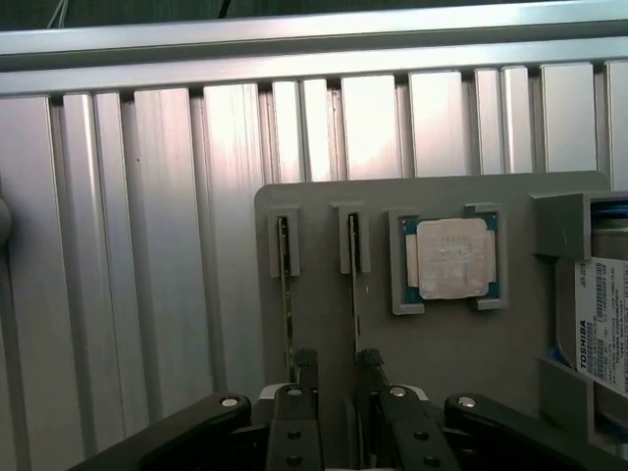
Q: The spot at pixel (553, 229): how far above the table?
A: Its height is 0.024 meters.
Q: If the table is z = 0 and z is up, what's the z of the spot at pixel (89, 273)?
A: It's 0.000 meters up.
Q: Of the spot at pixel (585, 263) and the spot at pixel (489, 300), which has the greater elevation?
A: It's the spot at pixel (585, 263).
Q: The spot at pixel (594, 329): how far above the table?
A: Its height is 0.045 meters.
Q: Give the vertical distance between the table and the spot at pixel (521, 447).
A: It's 0.146 meters up.
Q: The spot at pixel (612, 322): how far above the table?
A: It's 0.055 meters up.
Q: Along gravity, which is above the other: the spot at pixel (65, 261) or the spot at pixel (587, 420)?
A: The spot at pixel (587, 420) is higher.
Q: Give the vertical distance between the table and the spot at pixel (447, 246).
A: It's 0.022 meters up.
